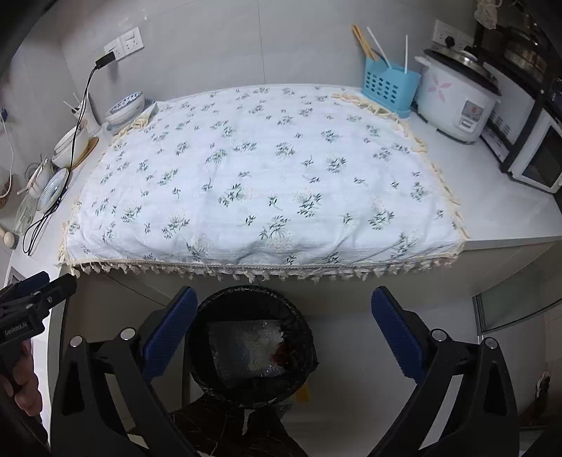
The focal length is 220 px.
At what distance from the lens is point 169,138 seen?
44.0 cm

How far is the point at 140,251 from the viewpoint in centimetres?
31.1

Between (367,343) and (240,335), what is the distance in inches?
26.84

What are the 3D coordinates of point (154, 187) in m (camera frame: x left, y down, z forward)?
(0.250, -0.079, 0.352)

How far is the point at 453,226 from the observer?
0.279 meters

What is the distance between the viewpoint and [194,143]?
1.356 feet

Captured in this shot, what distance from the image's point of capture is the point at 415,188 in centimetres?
32.8

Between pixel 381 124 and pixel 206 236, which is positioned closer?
pixel 206 236

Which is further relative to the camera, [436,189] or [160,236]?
[436,189]

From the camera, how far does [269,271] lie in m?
0.345

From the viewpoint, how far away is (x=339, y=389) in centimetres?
78.3

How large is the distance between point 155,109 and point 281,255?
2.101 ft

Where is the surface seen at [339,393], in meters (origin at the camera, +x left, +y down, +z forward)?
(-0.248, 0.761, 0.770)

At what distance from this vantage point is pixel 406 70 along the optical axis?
39.6cm

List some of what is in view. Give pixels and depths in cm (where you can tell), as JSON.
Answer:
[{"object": "red net", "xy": [281, 351]}, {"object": "rice cooker", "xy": [452, 101]}, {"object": "small oven", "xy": [537, 159]}, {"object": "blue utensil basket", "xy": [385, 84], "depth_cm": 42.3}, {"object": "black-lined trash bin", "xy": [246, 289], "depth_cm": 47.0}, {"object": "flowered tablecloth", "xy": [262, 168], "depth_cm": 36.0}]

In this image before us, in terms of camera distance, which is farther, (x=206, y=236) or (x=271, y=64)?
(x=271, y=64)

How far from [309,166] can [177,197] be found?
234 mm

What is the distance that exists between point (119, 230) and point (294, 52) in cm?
63.0
